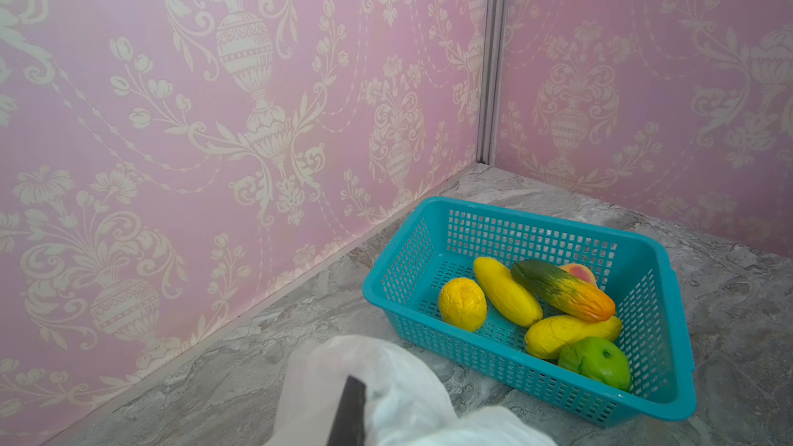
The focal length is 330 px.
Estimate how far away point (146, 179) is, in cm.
45.1
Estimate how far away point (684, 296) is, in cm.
51.2
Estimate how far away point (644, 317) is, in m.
0.415
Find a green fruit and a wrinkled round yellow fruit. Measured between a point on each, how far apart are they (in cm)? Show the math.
Green fruit: pixel (594, 358), depth ≈ 38.0 cm
Wrinkled round yellow fruit: pixel (462, 301), depth ≈ 49.0 cm
Offset in the image plane ≈ 12.6 cm
Depth offset = 49.0 − 38.0 = 11.0 cm
Distance = √(offset in the image plane² + depth offset²) = √(12.6² + 11.0²) = 16.7 cm
